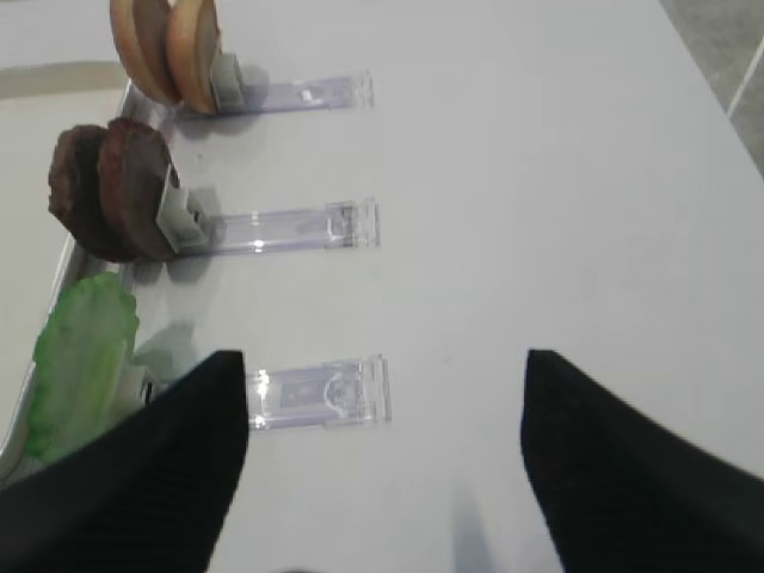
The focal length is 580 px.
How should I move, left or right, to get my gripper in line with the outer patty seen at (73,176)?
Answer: left
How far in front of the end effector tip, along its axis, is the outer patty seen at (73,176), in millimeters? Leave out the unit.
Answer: 230
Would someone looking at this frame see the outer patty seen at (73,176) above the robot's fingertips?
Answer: yes
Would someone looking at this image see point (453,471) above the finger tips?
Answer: no
